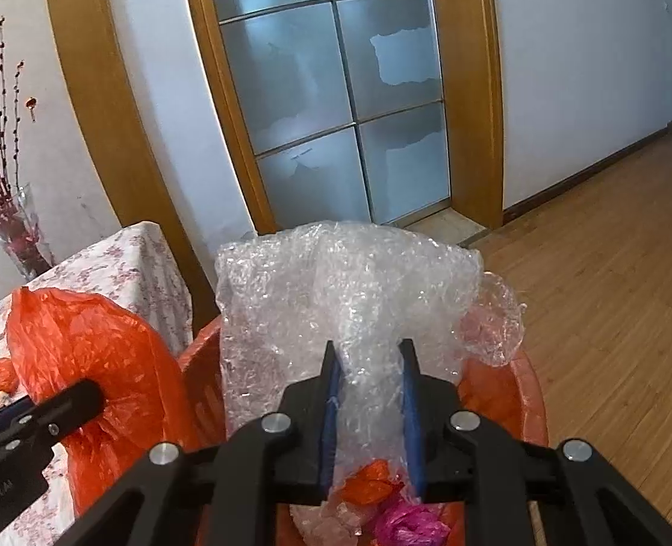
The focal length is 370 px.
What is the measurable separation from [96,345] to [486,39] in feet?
4.74

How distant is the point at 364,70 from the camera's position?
1.28 m

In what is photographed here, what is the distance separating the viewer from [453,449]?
0.232 ft

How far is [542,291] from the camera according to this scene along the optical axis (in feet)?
4.05

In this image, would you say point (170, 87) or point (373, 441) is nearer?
point (373, 441)

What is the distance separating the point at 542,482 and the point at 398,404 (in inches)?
2.04

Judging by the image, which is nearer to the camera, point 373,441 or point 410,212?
point 373,441

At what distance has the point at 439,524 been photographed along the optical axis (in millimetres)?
329

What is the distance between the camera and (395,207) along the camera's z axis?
66.20 inches

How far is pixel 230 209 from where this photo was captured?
3.405 ft

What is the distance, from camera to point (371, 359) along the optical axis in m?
0.11

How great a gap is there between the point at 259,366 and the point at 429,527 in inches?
13.37

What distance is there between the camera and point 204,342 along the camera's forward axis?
0.30 meters

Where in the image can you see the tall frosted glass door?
[336, 49]

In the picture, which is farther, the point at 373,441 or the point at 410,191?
the point at 410,191

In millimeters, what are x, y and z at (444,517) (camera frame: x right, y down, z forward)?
(118, 286, 348)

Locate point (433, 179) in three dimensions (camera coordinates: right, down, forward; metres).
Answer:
(0.463, -0.450, 1.694)

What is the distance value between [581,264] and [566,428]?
772mm
